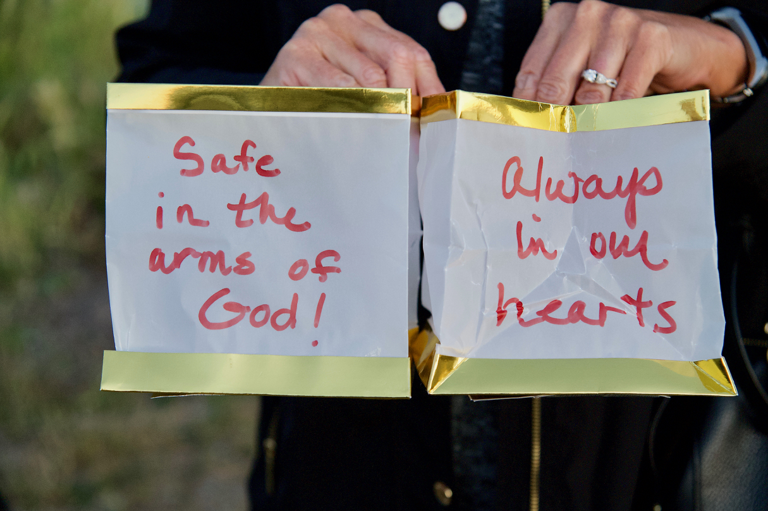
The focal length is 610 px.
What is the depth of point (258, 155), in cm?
29.5
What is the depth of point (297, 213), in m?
0.296
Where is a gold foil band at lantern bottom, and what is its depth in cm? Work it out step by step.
Location: (565, 374)
Endpoints: (418, 370), (731, 381)
Size in the image = √((731 − 418)² + (381 − 370)²) = 313 px
Real size ≈ 15.2 cm
Distance from the camera = focal length × real size / size in the image = 610 × 15.2 / 313 = 29.6 cm
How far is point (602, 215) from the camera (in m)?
0.305
